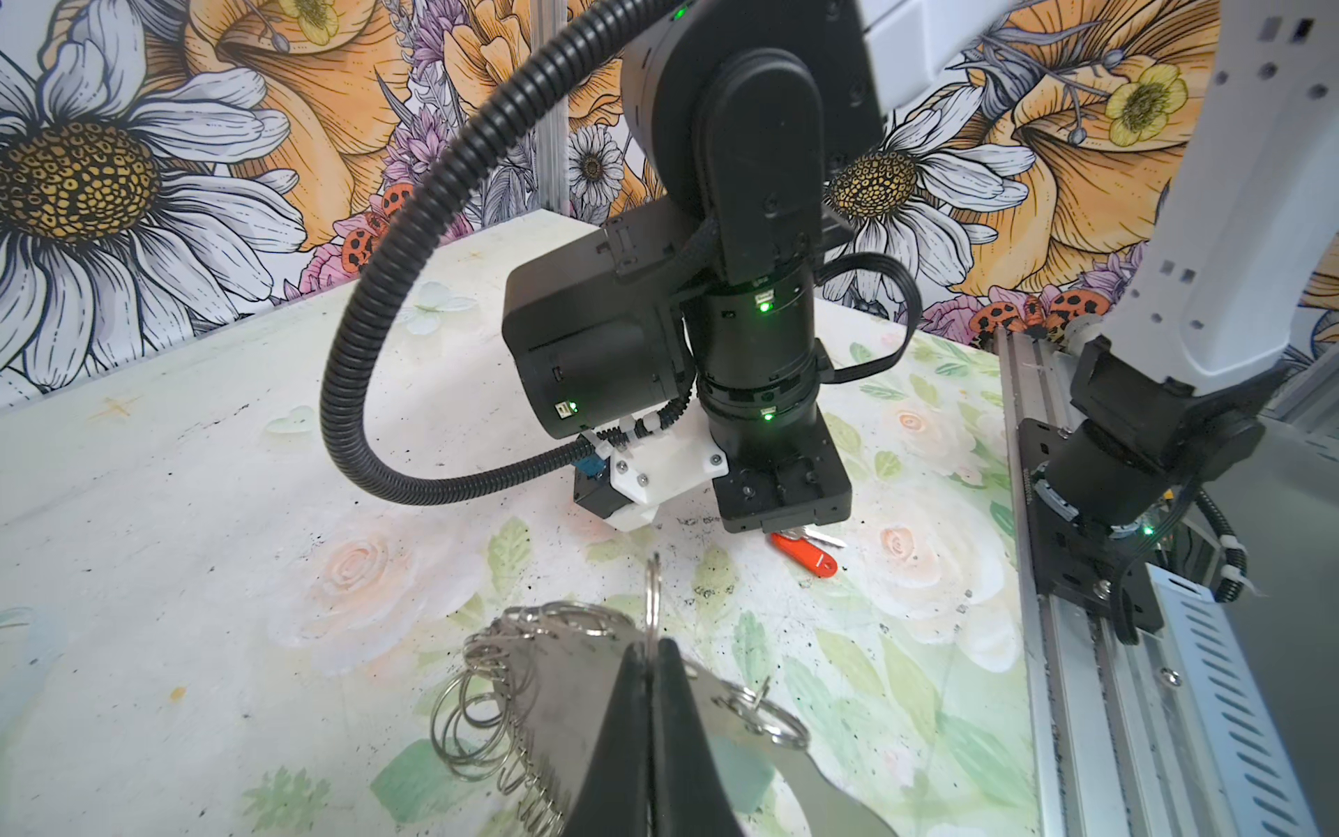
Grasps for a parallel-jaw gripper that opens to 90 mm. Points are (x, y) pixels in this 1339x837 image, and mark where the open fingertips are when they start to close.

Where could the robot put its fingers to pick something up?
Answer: [[766, 769], [782, 690]]

